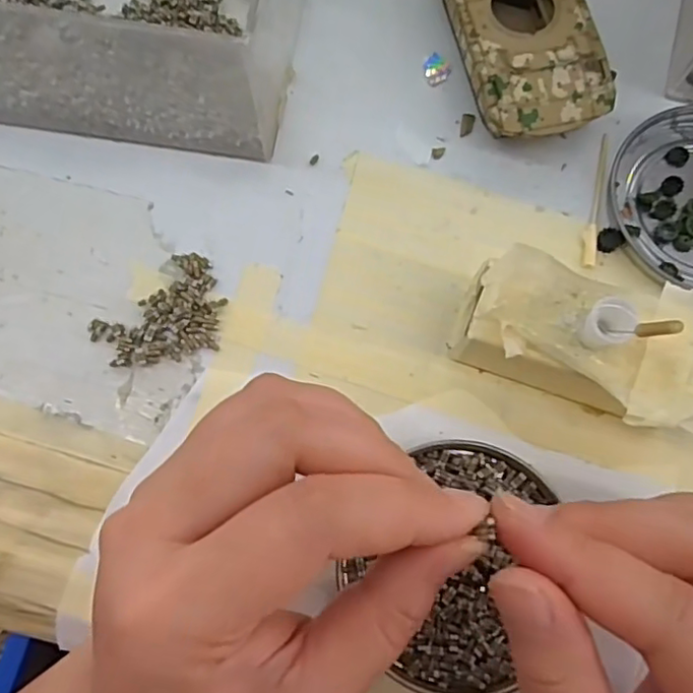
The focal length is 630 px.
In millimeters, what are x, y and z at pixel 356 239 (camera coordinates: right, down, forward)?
(4, -42, 247)

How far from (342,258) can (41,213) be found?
12.1cm

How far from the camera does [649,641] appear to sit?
0.432 feet

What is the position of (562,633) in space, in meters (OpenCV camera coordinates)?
(0.047, 0.062, 0.137)

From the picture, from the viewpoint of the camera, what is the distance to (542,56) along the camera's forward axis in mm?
240

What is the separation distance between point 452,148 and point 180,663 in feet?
0.684

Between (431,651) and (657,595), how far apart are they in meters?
0.093

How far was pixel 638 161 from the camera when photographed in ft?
0.835

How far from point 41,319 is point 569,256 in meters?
0.203

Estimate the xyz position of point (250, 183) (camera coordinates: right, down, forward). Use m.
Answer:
(-0.039, -0.066, 0.254)

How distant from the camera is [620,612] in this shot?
0.440ft

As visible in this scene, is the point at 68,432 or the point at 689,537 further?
the point at 68,432

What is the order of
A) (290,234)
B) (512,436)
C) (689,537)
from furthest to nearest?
(290,234) → (512,436) → (689,537)

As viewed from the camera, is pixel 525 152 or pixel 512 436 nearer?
pixel 512 436

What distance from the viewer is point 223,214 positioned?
0.820 ft

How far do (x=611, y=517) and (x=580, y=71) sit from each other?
0.562 ft

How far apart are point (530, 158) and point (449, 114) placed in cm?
3.8

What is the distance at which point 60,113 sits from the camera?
245 mm

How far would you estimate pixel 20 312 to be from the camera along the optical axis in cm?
24.2

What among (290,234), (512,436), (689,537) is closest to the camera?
(689,537)

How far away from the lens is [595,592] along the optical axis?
0.137 meters

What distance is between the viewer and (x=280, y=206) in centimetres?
25.1

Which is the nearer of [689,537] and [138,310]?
[689,537]
